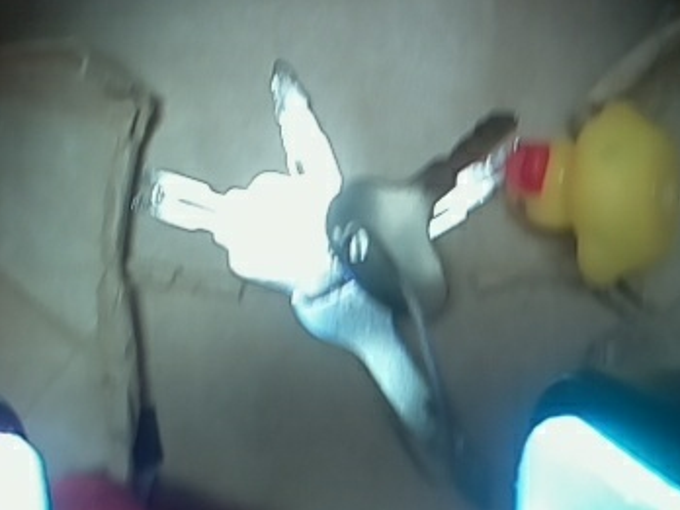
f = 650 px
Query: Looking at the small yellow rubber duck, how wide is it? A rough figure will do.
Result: 3 cm
